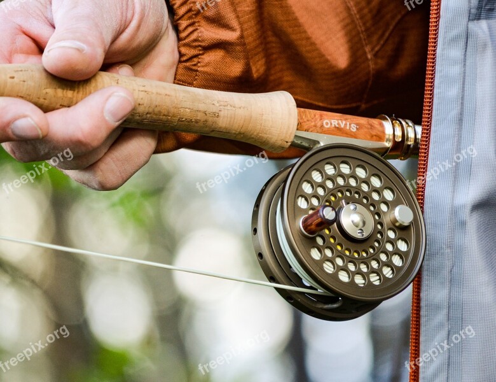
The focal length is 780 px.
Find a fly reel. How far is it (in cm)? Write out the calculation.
Pixel: (338, 231)
Edge pixels: (282, 170), (397, 293)
Apparent span = sqrt((397 - 282)^2 + (293 - 170)^2) = 168 px
Physical span: about 8.2 cm
Distance = focal length * physical span / apparent span = 780 * 8.2 / 168 = 38.1 cm
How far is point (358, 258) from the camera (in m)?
0.378
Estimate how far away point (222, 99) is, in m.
0.386
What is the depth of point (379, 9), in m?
0.476
